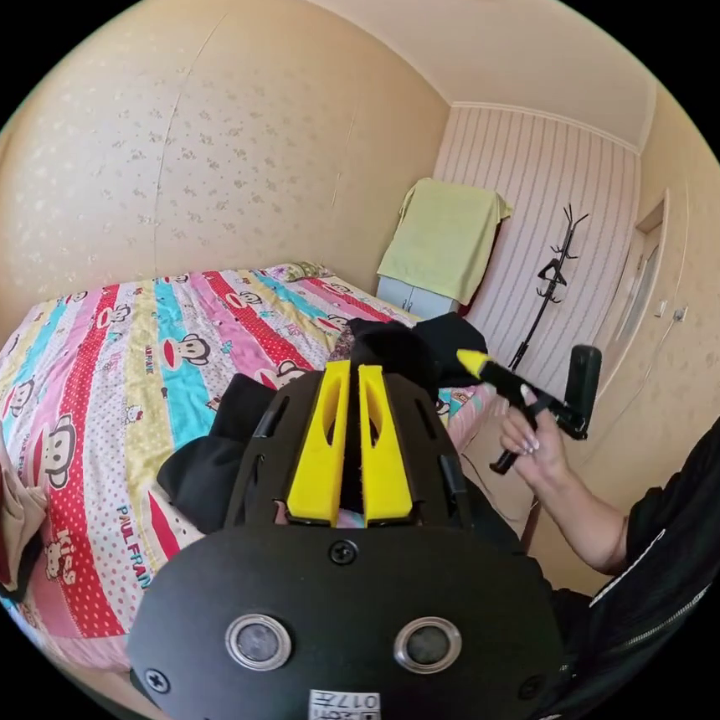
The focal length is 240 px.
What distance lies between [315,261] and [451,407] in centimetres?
196.2

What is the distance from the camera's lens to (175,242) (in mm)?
1272

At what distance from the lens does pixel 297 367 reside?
855 millimetres

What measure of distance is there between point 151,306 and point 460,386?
1.626m

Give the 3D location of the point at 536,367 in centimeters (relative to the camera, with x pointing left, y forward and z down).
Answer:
(-236.3, 266.9, 7.4)

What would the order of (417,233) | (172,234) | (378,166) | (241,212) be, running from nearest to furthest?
1. (172,234)
2. (241,212)
3. (378,166)
4. (417,233)

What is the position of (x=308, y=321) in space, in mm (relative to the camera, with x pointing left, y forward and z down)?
(270, 1218, -206)

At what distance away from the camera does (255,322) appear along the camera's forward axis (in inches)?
42.97

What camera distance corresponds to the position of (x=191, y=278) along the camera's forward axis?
4.603 feet

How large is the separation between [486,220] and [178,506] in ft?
9.947

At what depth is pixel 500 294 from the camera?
8.658 ft

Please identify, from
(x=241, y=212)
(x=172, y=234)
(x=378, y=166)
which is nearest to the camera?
(x=172, y=234)

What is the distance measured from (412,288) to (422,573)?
2.918 meters

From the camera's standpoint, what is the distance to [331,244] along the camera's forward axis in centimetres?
225.1

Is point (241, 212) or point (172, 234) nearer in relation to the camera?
point (172, 234)

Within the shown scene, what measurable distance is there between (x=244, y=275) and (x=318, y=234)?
0.855 meters

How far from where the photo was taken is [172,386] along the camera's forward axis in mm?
596

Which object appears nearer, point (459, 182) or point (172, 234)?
point (172, 234)

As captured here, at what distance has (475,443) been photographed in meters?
1.888

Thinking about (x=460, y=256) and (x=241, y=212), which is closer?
(x=241, y=212)

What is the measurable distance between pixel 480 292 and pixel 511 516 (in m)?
2.544

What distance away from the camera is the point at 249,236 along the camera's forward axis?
1.659 m

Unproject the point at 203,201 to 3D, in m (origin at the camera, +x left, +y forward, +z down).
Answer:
(1.118, 1.255, -1.161)
